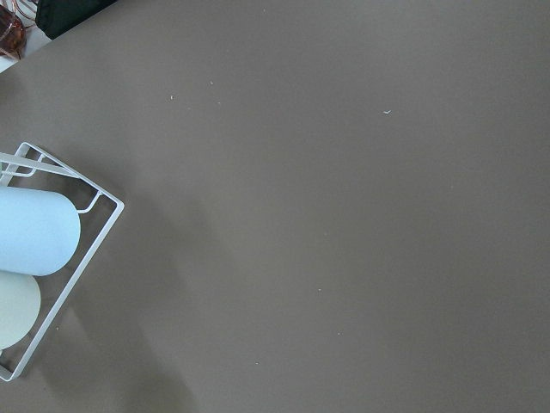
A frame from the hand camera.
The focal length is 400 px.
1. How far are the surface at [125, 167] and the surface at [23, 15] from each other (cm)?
25.8 cm.
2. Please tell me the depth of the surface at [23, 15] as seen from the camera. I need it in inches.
19.7 in.
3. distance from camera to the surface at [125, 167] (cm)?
43.8 cm.
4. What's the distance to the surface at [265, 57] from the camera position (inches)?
17.1 in.
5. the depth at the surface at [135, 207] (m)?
0.435 m.
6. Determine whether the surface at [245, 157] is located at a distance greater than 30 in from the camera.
No.
